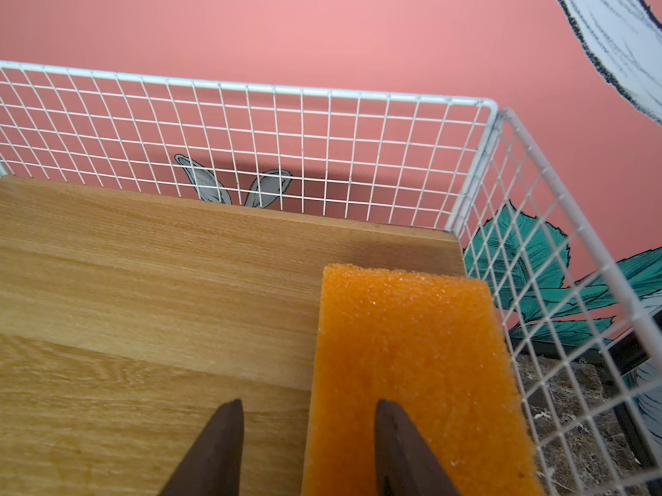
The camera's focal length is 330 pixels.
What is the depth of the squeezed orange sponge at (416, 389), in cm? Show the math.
True size ≈ 6.7 cm
Edges: (312, 389), (517, 389)
Size in the image = 517 − 312 = 205 px
Distance from the camera = focal length × true size ÷ size in the image = 330 × 6.7 ÷ 205 = 10.8 cm
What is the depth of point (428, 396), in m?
0.106
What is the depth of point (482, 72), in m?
0.337
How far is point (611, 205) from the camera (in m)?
0.408
